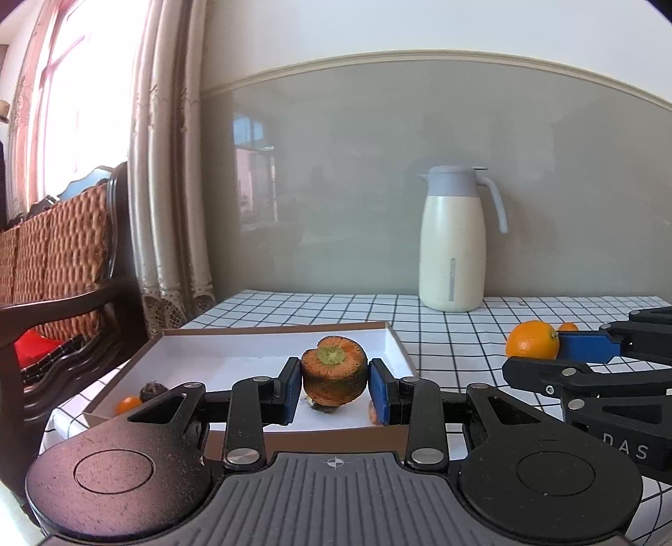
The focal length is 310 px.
the surface at <358, 28> depth estimate (meters)	0.567
the surface at <400, 77> range from camera (meters)	0.578
distance from camera to the surface at <434, 295> (meters)	0.571
greater camera distance (the surface at <427, 313>, the surface at <303, 275>)	surface at <303, 275>
the surface at <358, 28> / the surface at <303, 275> distance (meters)	0.645
the surface at <366, 30> depth value (meters)	0.565
measured depth of the surface at <127, 158> (meters)	0.638
